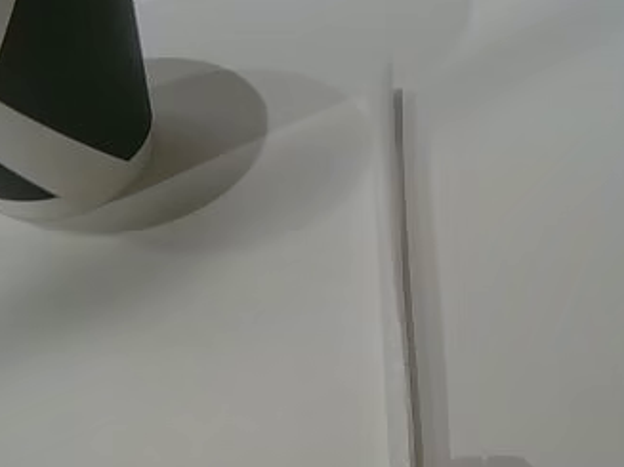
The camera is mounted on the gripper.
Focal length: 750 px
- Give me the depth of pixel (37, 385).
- 21 centimetres
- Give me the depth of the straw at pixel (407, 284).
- 22 centimetres
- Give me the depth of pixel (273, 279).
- 23 centimetres
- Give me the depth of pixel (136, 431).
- 20 centimetres
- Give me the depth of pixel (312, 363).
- 21 centimetres
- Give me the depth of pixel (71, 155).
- 23 centimetres
